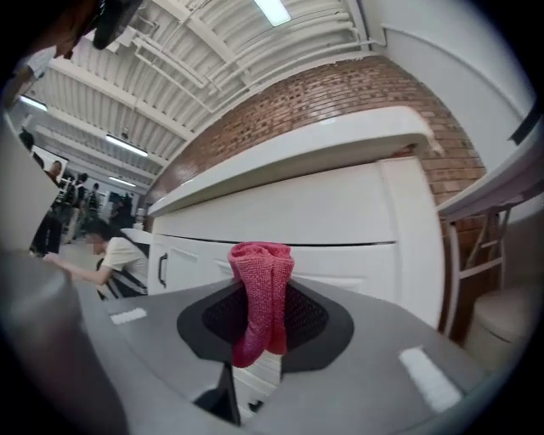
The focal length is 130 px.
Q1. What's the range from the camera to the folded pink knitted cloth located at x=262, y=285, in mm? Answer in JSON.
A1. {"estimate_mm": 81}

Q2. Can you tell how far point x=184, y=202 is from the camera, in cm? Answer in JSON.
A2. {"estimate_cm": 32.4}

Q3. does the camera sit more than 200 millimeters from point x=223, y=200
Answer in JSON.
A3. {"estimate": true}

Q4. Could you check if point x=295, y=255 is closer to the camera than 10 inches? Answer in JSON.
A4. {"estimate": true}

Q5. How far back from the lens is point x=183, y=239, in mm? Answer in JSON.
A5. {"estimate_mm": 331}

